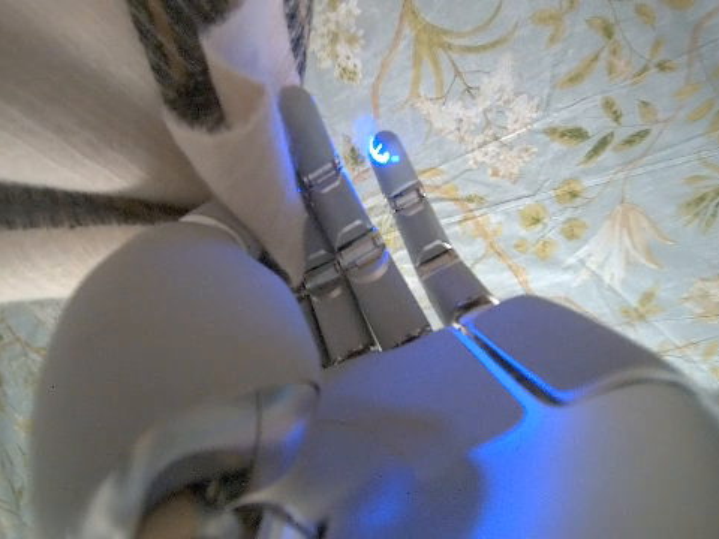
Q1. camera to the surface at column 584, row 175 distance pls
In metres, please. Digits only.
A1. 0.445

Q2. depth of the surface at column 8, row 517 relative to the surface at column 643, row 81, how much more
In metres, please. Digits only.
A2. 0.222

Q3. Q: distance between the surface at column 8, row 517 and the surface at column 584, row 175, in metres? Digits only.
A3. 1.217

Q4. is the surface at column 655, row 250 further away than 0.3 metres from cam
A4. Yes.

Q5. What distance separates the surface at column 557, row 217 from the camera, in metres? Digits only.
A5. 0.457

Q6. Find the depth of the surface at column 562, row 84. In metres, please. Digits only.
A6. 0.421

